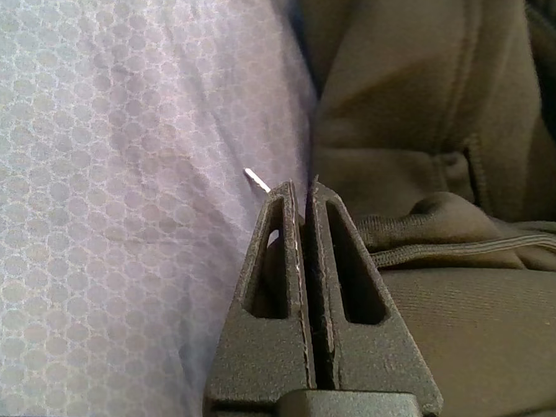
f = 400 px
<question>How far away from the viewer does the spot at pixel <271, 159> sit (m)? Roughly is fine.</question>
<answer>Approximately 0.18 m.</answer>
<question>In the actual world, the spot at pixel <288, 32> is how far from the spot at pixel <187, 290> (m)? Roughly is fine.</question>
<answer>I get 0.13 m.</answer>
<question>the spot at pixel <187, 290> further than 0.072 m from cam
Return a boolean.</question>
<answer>true</answer>
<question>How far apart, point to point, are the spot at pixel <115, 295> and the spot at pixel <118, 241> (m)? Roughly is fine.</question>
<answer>0.02 m or so.</answer>
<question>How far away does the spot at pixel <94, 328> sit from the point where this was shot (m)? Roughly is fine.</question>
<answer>It's roughly 0.14 m from the lens.</answer>
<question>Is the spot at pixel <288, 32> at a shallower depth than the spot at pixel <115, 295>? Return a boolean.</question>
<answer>false</answer>
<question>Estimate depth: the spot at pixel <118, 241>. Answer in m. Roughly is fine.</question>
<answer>Looks like 0.15 m.</answer>
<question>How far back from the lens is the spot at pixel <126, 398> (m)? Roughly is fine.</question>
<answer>Depth: 0.15 m.</answer>
